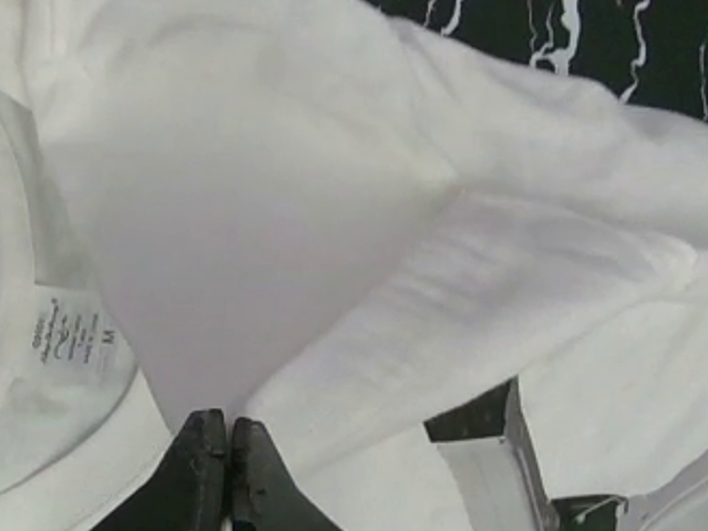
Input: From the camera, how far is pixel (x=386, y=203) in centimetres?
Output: 24.6 cm.
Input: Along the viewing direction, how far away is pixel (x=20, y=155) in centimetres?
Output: 25.3 cm.
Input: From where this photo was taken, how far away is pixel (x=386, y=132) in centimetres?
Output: 24.8 cm.
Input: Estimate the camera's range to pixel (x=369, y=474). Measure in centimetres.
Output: 30.8 cm.
